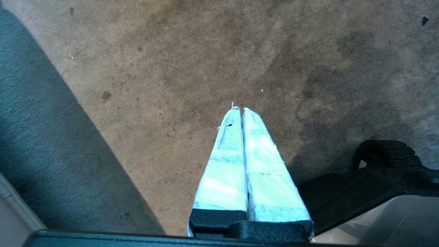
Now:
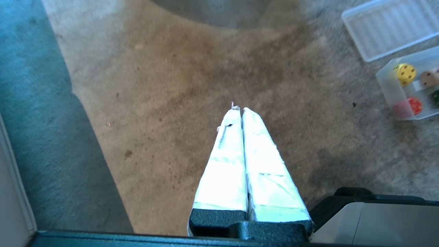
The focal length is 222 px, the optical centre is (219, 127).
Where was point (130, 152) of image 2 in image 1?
[108, 94]
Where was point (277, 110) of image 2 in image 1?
[306, 32]
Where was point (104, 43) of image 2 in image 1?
out of view
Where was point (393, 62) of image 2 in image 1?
out of view
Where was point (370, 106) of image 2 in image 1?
out of view
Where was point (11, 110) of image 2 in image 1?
out of view
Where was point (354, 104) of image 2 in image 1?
[424, 20]
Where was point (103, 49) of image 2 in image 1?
out of view
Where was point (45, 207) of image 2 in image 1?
[27, 155]
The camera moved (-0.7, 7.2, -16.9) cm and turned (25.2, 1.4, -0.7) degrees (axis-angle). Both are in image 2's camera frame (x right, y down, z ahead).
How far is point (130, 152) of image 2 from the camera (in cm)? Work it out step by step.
Same point in image 1: (108, 94)
Lens distortion: small
Corrected for the turn = (108, 94) rotated by (-25.2, -1.4, 0.7) degrees = (97, 193)
Disparity in y = 193 - 152 = 41 px
Pixels from centre = 193 - 127 = 66 px
Depth = (focal length * move down - pixels from centre * move ahead) / disparity = (222 * 7.2 - 66 * (-16.9)) / 41 = (1598.4 - (-1115.4)) / 41 = 2713.8 / 41 = 66.2 cm
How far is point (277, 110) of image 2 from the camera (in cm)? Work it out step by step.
Same point in image 1: (306, 32)
Lens distortion: small
Corrected for the turn = (306, 32) rotated by (-25.2, -1.4, 0.7) degrees = (294, 136)
Disparity in y = 136 - 110 = 26 px
Pixels from centre = 136 - 127 = 9 px
Depth = (focal length * move down - pixels from centre * move ahead) / disparity = (222 * 7.2 - 9 * (-16.9)) / 26 = (1598.4 - (-152.1)) / 26 = 1750.5 / 26 = 67.3 cm
